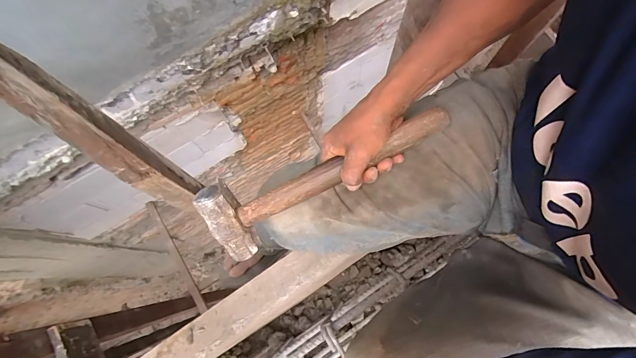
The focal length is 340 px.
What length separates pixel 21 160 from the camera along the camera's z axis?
3.787ft

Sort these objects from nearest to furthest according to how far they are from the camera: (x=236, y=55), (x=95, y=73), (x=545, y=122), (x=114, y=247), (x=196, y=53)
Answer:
(x=545, y=122) → (x=95, y=73) → (x=196, y=53) → (x=236, y=55) → (x=114, y=247)

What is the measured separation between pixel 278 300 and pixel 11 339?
2.255 feet

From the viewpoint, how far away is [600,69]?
21.5cm

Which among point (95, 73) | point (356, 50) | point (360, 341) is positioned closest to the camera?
point (360, 341)

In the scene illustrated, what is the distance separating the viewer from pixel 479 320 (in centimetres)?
39.2

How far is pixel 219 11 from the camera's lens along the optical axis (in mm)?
1115

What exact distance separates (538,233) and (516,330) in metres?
0.11

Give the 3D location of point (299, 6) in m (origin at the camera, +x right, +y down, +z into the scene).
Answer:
(-0.068, -0.649, 1.284)

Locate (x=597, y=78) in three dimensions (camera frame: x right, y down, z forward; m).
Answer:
(0.179, -0.064, 0.219)

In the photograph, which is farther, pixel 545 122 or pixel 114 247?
pixel 114 247

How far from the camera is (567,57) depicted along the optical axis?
24.3cm

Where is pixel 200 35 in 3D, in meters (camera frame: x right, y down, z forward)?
(-0.395, -0.484, 1.150)

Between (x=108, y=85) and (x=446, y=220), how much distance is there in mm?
1122

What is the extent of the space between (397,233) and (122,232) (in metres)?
2.17

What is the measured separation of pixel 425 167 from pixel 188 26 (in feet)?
3.22

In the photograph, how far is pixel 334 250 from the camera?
0.48 m

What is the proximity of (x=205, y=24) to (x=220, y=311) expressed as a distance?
97.5cm

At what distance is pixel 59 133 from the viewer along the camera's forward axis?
0.38 m

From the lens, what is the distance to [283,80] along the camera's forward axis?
5.655 ft

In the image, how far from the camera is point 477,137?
1.347 feet

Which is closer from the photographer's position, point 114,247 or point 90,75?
point 90,75
